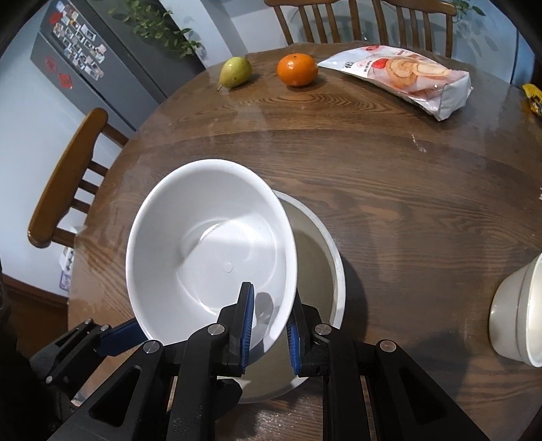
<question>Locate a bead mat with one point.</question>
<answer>not in frame</answer>
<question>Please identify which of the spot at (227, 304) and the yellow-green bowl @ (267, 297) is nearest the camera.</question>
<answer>not in frame</answer>
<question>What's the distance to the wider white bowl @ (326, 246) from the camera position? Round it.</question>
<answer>4 inches</answer>
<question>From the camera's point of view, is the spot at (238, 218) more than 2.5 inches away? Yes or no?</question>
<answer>yes</answer>
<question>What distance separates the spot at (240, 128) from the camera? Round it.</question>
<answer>11 inches</answer>
